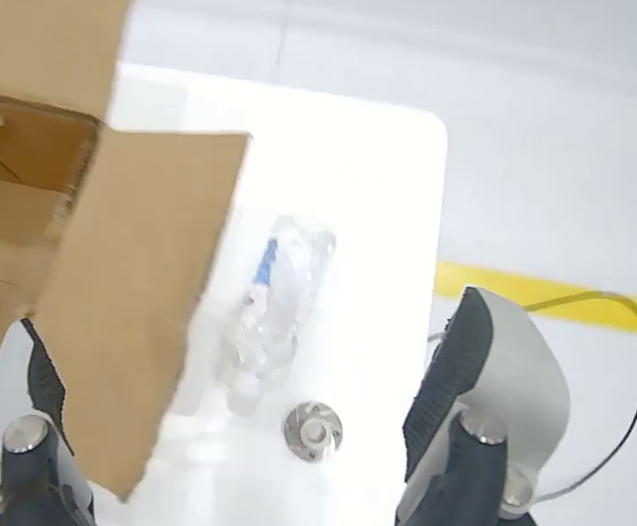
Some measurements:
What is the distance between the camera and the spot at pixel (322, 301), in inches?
17.5 inches
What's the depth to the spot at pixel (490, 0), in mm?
1405 millimetres
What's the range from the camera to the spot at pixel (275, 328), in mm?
389 millimetres
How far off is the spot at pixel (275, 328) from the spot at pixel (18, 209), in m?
0.311 metres
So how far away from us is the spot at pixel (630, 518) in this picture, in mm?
982 millimetres
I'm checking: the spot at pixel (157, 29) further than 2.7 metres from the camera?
nope
